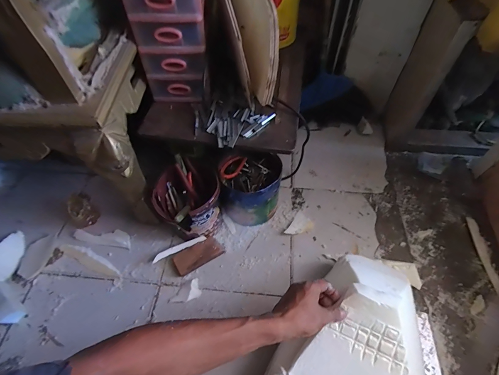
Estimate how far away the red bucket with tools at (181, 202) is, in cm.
65.6
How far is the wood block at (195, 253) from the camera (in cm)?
65.3
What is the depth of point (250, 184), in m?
0.621
